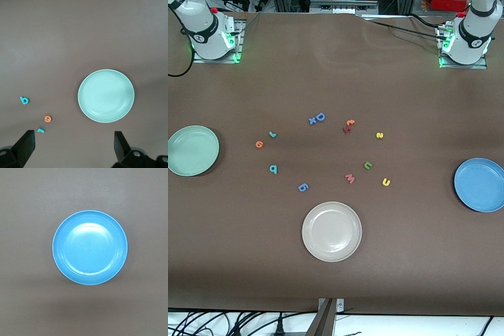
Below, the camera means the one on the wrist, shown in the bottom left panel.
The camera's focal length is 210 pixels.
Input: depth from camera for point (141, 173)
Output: Approx. 54.8 cm
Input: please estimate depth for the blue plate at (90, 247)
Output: Approx. 56.3 cm
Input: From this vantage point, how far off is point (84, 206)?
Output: Approx. 55.7 cm
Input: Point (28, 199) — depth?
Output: Approx. 55.4 cm
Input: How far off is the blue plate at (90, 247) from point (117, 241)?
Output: Approx. 7.4 cm
